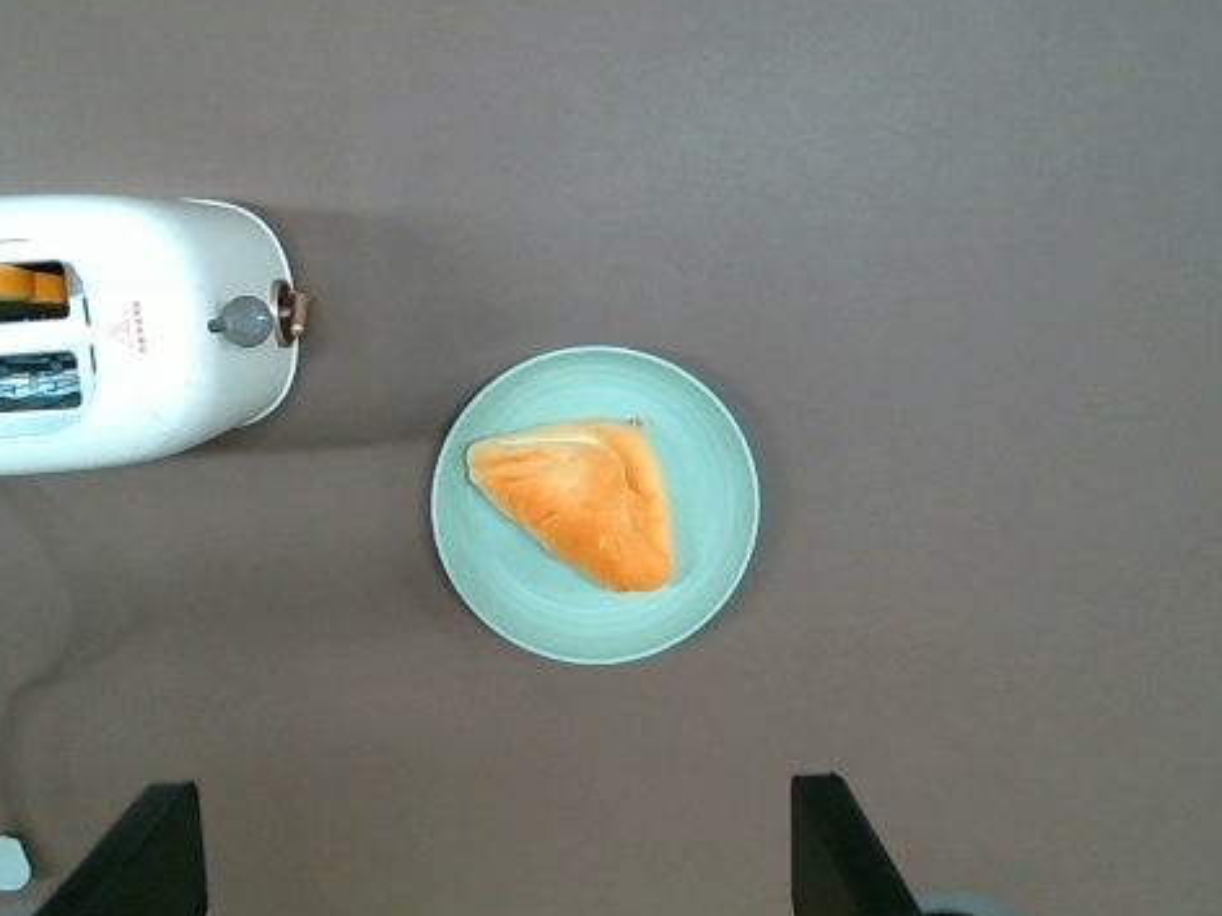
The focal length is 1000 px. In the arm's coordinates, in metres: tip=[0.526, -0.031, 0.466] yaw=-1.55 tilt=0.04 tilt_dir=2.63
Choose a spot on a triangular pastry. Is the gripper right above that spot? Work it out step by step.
Triangular pastry: pixel (582, 499)
Going straight down, the gripper lands at: (573, 388)
Error right in the picture ≈ 0.005 m
Error up in the picture ≈ -0.060 m
Picture right, in the arm's axes = (cos(yaw), sin(yaw)) = (cos(-1.55), sin(-1.55)) = (0.021, -1.000)
Picture up, in the arm's axes = (-sin(yaw), cos(yaw)) = (1.000, 0.021)
Move = error right * picture right + error up * picture up = 0.005 * (0.021, -1.000) + (-0.060) * (1.000, 0.021) = (-0.060, -0.006) m
Goal = tip + move = (0.526, -0.031) + (-0.060, -0.006) = (0.466, -0.037) m
Distance to move = sqrt((-0.060)^2 + (-0.006)^2) = 0.060 m
Lined up (within 0.02 m)? 0.060 >= 0.02, so no
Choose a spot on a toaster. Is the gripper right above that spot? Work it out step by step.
Toaster: pixel (14, 330)
Going straight down, the gripper lands at: (573, 388)
Error right in the picture ≈ -0.255 m
Error up in the picture ≈ 0.052 m
Picture right, in the arm's axes = (cos(yaw), sin(yaw)) = (cos(-1.55), sin(-1.55)) = (0.021, -1.000)
Picture up, in the arm's axes = (-sin(yaw), cos(yaw)) = (1.000, 0.021)
Move = error right * picture right + error up * picture up = -0.255 * (0.021, -1.000) + 0.052 * (1.000, 0.021) = (0.047, 0.256) m
Goal = tip + move = (0.526, -0.031) + (0.047, 0.256) = (0.573, 0.225) m
Distance to move = sqrt(0.047^2 + 0.256^2) = 0.260 m
Lined up (within 0.02 m)? 0.260 >= 0.02, so no
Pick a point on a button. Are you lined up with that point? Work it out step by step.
Button: pixel (247, 320)
Going straight down, the gripper lands at: (573, 388)
Error right in the picture ≈ -0.149 m
Error up in the picture ≈ 0.054 m
Picture right, in the arm's axes = (cos(yaw), sin(yaw)) = (cos(-1.55), sin(-1.55)) = (0.021, -1.000)
Picture up, in the arm's axes = (-sin(yaw), cos(yaw)) = (1.000, 0.021)
Move = error right * picture right + error up * picture up = -0.149 * (0.021, -1.000) + 0.054 * (1.000, 0.021) = (0.051, 0.150) m
Goal = tip + move = (0.526, -0.031) + (0.051, 0.150) = (0.577, 0.119) m
Distance to move = sqrt(0.051^2 + 0.150^2) = 0.158 m
Lined up (within 0.02 m)? 0.158 >= 0.02, so no
